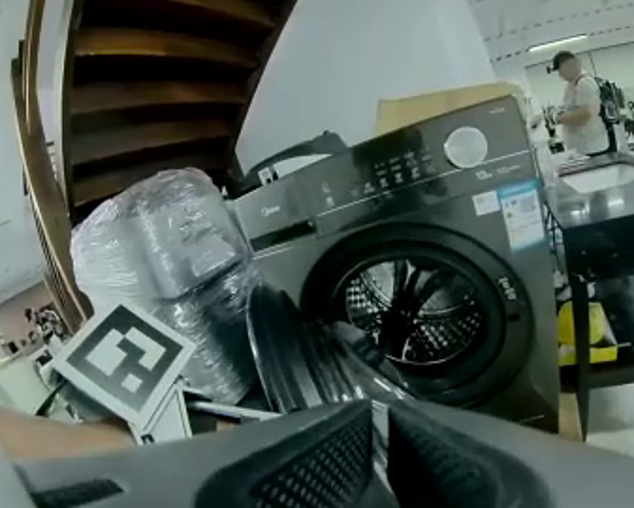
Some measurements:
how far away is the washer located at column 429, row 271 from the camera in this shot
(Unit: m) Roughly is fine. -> 0.51 m
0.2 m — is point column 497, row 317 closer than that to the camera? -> nope
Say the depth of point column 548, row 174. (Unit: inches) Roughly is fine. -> 33 in
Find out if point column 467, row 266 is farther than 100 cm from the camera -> nope
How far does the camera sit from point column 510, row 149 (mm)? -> 356 mm
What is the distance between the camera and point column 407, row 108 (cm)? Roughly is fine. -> 98 cm
